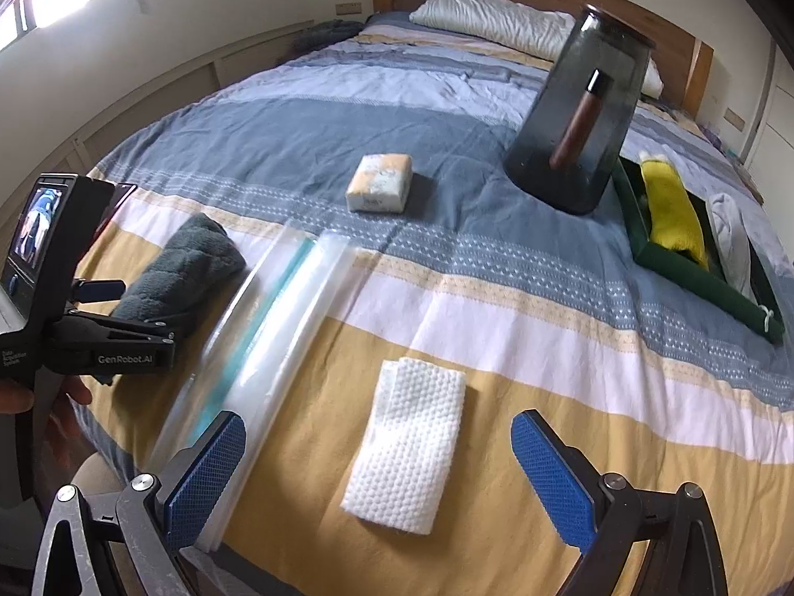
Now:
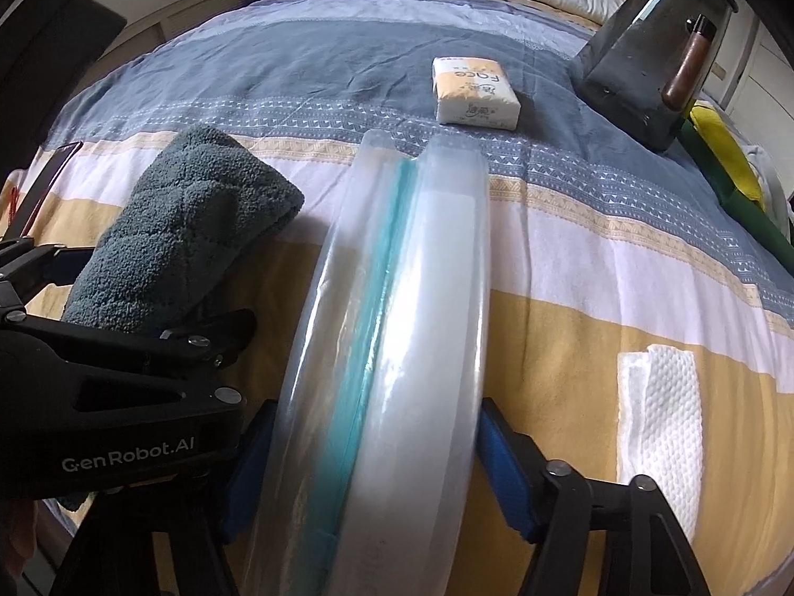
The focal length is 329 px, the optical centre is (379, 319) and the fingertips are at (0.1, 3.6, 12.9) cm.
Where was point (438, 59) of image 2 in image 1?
[366, 157]
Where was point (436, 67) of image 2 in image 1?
[361, 165]
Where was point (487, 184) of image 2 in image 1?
[351, 256]
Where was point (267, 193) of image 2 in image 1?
[225, 261]
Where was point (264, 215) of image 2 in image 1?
[221, 272]
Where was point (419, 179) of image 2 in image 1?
[310, 253]
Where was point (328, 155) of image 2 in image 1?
[272, 234]
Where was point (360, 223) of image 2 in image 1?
[264, 279]
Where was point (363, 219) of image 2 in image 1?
[266, 277]
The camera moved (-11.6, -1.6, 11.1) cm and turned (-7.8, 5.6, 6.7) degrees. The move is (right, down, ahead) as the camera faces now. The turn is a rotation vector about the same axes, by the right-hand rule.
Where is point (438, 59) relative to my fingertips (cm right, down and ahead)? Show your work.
In image 1: (366, 157)
Lens distortion: too large to triangulate
Depth by eye ≈ 18.3 cm
Right of the camera ≈ 4.4 cm
Down from the camera ≈ -19.2 cm
From the fingertips = (right, down, depth) - fingertips = (4.4, -19.2, 18.3) - (0.1, 3.6, 12.9) = (4.3, -22.8, 5.4) cm
Between the fingers? no
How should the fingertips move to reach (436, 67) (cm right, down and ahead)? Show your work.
In image 1: (361, 165)
Lens distortion: too large to triangulate
Depth by eye ≈ 17.7 cm
Right of the camera ≈ 4.0 cm
Down from the camera ≈ -17.7 cm
From the fingertips = (right, down, depth) - fingertips = (4.0, -17.7, 17.7) - (0.1, 3.6, 12.9) = (3.9, -21.3, 4.8) cm
Between the fingers? no
